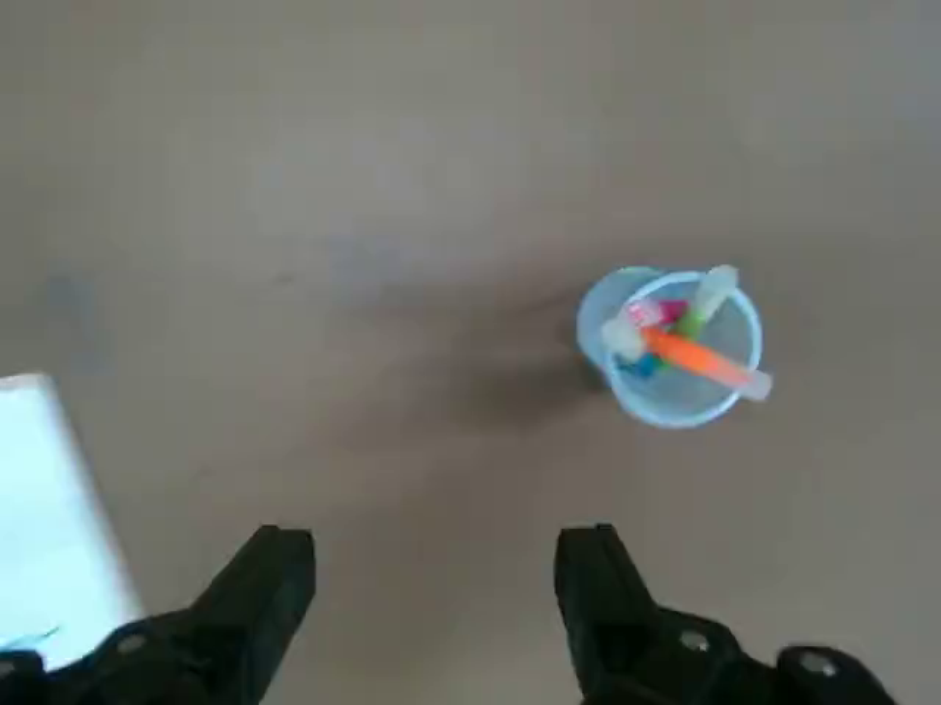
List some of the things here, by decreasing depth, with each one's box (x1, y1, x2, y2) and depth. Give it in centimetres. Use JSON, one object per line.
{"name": "white board", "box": [0, 375, 141, 670], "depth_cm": 43.5}
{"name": "light blue cup", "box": [576, 267, 762, 429], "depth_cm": 35.0}
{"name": "orange marker", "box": [641, 326, 772, 401], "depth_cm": 33.9}
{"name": "pink marker", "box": [623, 298, 688, 329], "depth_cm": 31.7}
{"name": "green marker", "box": [637, 264, 738, 377], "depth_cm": 29.7}

